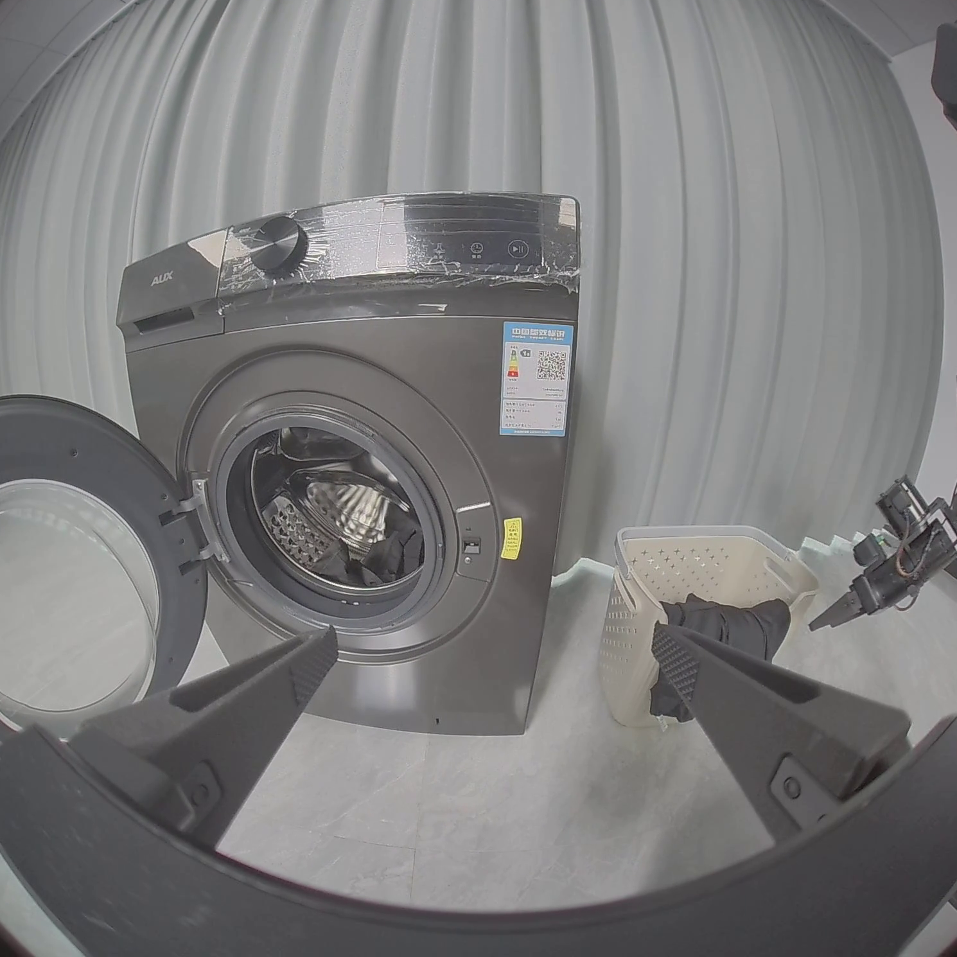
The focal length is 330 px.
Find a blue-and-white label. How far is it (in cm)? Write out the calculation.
Location: (537, 352)
Edges: (533, 436), (539, 323)
Size in the image = sqrt((539 - 533)^2 + (436 - 323)^2) = 113 px
Actual size: about 11.0 cm
Distance from the camera = focal length * actual size / size in the image = 330 * 11.0 / 113 = 32.1 cm
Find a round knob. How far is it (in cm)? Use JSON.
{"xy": [280, 243], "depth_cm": 25.6}
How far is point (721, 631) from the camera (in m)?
0.400
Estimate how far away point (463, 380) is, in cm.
31.8
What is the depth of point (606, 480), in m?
1.000
